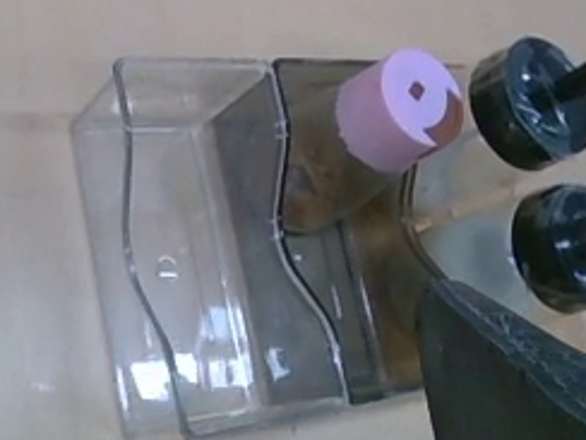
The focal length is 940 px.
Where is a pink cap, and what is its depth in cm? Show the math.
Pixel: (399, 106)
Endpoints: (347, 143), (452, 76)
Apparent size = √((452 − 347)² + (143 − 76)²) = 125 px
Physical size ≈ 5.6 cm
Depth = focal length × physical size ÷ apparent size = 940 × 5.6 ÷ 125 = 42.1 cm
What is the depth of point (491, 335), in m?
0.12
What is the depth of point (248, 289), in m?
0.47
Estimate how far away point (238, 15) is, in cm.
51.9
